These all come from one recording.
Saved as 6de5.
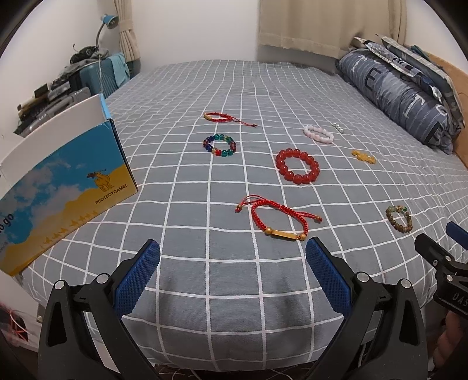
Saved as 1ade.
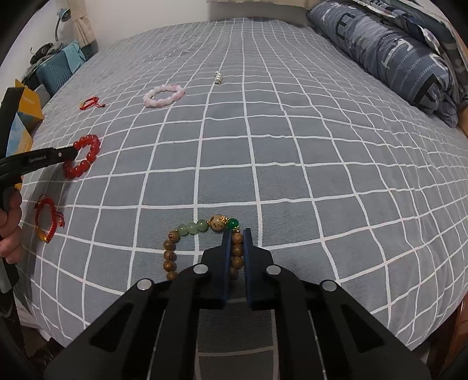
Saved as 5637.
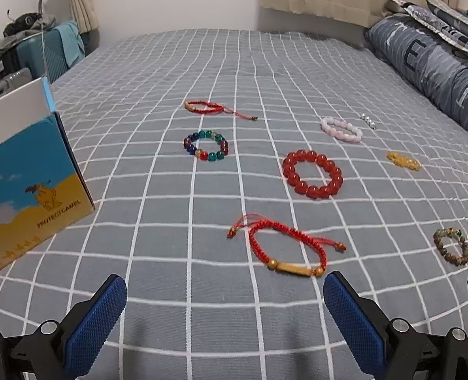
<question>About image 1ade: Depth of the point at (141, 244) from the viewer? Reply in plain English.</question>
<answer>That's 12 centimeters.</answer>
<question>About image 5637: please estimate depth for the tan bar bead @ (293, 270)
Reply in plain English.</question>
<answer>It's about 18 centimeters away.</answer>
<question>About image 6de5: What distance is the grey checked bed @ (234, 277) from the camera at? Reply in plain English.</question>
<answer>Roughly 16 centimeters.</answer>
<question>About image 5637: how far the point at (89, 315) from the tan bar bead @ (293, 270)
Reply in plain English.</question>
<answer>I get 15 centimeters.</answer>
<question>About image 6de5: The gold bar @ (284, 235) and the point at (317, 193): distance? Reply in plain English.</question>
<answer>Straight line: 9 centimeters.</answer>
